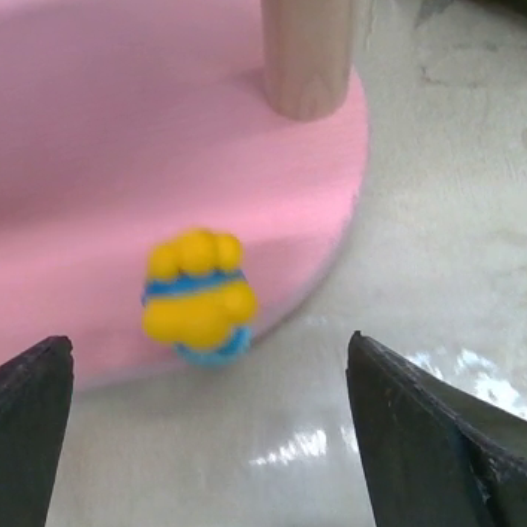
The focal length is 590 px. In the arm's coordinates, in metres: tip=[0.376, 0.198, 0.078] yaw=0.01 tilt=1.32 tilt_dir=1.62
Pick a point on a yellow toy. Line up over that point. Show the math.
Yellow toy: at (198, 299)
Spot straight below the gripper: (207, 348)
Offset right in the picture ~ 0.000 m
Offset up in the picture ~ 0.007 m
Picture right, in the arm's axes = (cos(yaw), sin(yaw)) = (cos(0.01), sin(0.01)) = (1.000, 0.010)
Picture up, in the arm's axes = (-sin(yaw), cos(yaw)) = (-0.010, 1.000)
Move = offset right * picture right + offset up * picture up = 0.000 * (1.000, 0.010) + 0.007 * (-0.010, 1.000) = (0.000, 0.007) m
Goal = tip + move = (0.376, 0.198) + (0.000, 0.007) = (0.376, 0.205) m
Length of the move = sqrt(0.000**2 + 0.007**2) = 0.007 m
Lined up before the move (within 0.02 m)? 0.007 < 0.02, so yes
